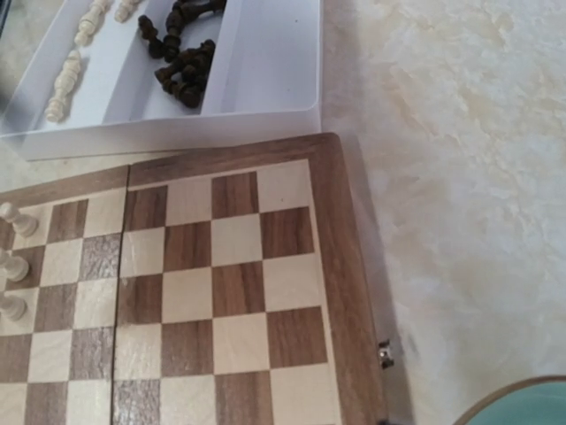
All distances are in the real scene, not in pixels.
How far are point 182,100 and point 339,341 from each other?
222mm

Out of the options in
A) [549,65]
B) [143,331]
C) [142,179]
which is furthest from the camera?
[549,65]

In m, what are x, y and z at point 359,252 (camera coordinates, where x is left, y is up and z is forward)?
(-0.045, -0.022, 0.247)

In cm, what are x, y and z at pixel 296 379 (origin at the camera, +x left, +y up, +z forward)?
(-0.9, -8.4, 21.9)

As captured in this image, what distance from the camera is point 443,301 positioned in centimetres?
25.0

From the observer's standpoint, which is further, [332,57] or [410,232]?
[332,57]

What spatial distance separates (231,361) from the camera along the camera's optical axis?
0.750 feet

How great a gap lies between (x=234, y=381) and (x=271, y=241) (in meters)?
0.081

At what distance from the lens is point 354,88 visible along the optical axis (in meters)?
0.338

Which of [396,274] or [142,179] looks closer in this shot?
[396,274]

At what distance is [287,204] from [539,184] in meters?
0.169

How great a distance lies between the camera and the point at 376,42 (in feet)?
1.181

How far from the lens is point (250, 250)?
258 mm

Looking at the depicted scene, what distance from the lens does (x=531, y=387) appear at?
0.540 ft

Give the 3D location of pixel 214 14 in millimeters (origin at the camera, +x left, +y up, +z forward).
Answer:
(62, 190, 410)

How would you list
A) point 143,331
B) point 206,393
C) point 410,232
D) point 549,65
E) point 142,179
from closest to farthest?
1. point 206,393
2. point 143,331
3. point 410,232
4. point 142,179
5. point 549,65

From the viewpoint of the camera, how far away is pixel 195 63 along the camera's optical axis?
1.179 ft

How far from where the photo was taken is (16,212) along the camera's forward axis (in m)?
0.276

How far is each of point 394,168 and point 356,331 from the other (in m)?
0.122

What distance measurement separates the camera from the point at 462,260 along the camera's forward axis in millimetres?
260

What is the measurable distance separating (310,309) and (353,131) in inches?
5.58

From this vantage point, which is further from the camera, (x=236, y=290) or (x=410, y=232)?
(x=410, y=232)

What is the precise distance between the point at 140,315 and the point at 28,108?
0.244 metres
